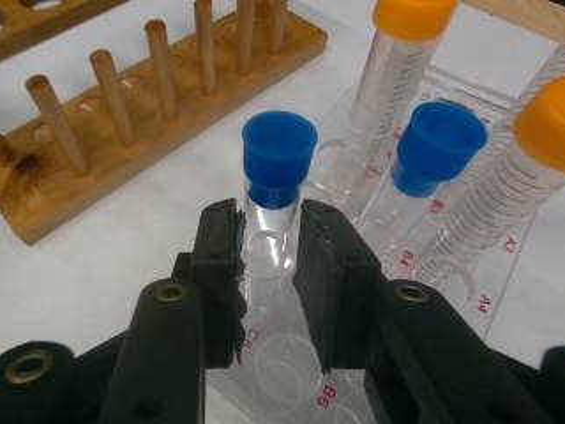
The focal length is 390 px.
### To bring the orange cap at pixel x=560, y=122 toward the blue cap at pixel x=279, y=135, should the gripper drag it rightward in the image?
no

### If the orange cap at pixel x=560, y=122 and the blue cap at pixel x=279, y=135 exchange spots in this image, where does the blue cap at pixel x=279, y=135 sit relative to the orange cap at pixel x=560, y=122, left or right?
right

